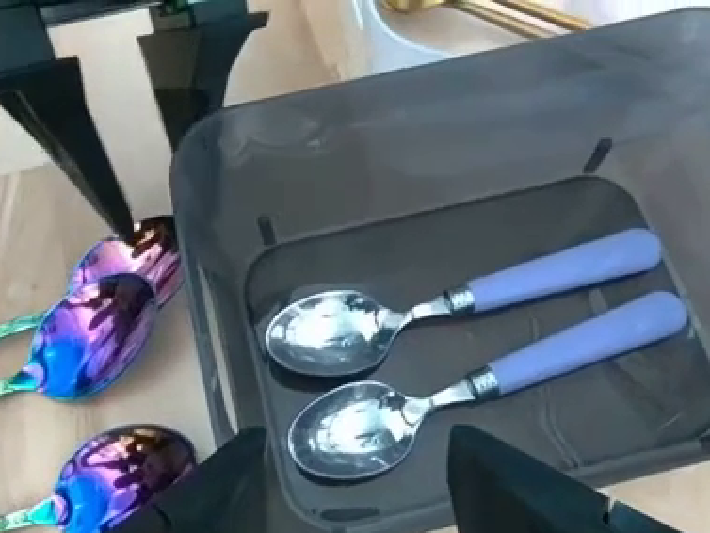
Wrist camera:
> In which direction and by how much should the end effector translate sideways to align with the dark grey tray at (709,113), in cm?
That's 12.8 cm to the right.
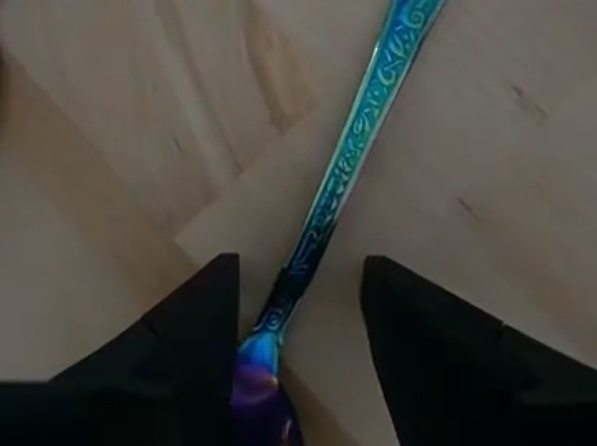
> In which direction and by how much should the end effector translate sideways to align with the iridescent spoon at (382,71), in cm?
That's 1.1 cm to the right.
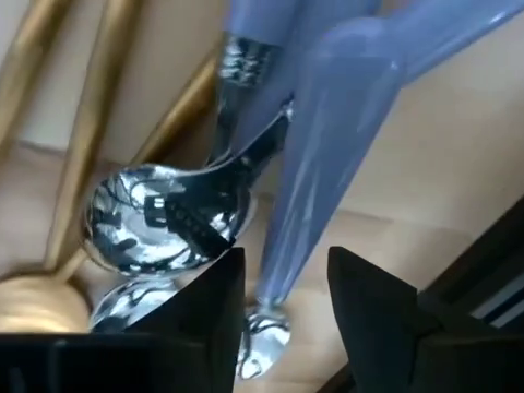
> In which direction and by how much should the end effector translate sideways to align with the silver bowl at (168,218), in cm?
That's 3.2 cm to the left.
